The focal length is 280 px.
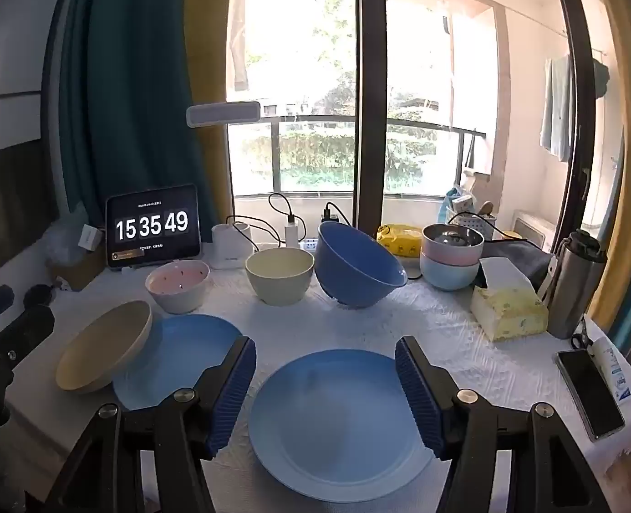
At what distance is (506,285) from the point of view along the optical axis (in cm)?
36.3

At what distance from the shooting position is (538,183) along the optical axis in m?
1.907

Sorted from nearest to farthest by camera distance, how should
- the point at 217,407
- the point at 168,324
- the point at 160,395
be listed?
the point at 217,407
the point at 160,395
the point at 168,324

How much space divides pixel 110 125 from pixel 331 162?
5.775 feet

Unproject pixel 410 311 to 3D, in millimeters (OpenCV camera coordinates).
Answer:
(157, 91, 438)

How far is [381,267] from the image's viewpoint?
49.2 centimetres

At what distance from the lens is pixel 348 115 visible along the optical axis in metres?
1.918

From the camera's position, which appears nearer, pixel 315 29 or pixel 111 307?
pixel 111 307

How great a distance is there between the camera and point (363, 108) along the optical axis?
0.625 m

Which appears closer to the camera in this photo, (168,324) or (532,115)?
(168,324)

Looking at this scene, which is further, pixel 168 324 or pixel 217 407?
pixel 168 324

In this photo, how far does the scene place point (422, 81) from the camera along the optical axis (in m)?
1.863

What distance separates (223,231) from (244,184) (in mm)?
1658

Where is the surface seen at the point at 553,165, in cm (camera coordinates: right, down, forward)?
(211.8, -84.4, 173.3)

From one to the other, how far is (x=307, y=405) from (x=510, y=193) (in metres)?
2.511

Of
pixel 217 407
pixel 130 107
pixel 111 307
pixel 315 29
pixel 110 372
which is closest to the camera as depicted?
pixel 217 407

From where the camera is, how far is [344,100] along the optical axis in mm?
1867

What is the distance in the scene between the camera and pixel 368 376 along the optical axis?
0.308 meters

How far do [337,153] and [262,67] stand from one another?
35.95 inches

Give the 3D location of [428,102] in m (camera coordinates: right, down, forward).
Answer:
(0.923, -1.292, 1.950)

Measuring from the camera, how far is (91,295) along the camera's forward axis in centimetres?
45.9

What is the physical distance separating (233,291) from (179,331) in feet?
0.470

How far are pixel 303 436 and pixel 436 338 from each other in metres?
0.240
